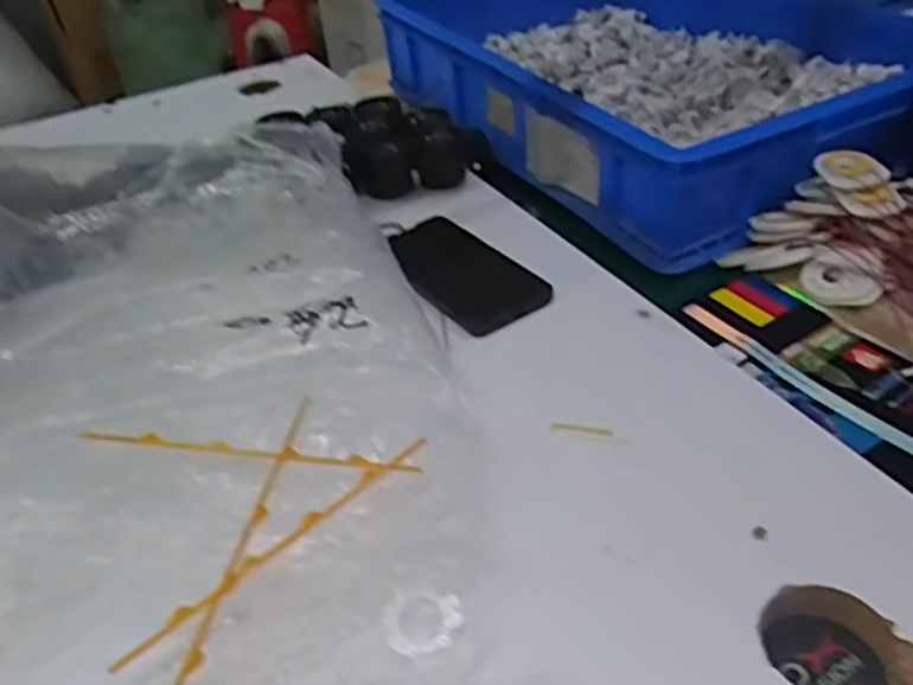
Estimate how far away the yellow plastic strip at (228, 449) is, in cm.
44.5
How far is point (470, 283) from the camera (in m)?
0.641
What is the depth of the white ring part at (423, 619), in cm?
38.9
